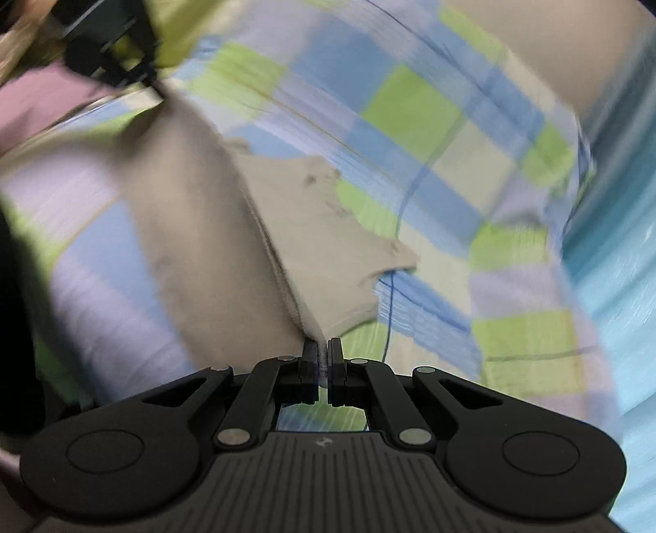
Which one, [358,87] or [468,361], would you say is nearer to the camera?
[468,361]

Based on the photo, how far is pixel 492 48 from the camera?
0.457 m

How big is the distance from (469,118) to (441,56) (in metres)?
0.143

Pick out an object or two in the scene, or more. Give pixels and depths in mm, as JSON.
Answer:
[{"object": "checked sheet", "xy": [410, 107], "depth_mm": 567}]

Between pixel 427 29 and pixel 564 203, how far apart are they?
1.524 ft

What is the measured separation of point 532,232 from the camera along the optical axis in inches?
20.84

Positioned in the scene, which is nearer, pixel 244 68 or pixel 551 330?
pixel 551 330

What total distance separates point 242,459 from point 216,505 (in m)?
0.013

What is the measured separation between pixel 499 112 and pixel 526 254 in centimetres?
29.8

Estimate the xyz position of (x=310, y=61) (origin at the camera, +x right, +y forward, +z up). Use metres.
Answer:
(-0.031, 0.547, 0.449)

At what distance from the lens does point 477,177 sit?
1.937 ft

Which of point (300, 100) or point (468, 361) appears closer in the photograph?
point (468, 361)

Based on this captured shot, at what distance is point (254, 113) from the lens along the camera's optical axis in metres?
0.612

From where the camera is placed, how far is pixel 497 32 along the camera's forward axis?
0.441 m

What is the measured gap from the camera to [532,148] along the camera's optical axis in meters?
0.521

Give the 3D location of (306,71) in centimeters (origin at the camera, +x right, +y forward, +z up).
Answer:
(-4.2, 56.0, 43.1)

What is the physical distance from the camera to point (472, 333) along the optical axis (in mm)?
453

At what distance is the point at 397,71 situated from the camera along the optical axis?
0.531 meters
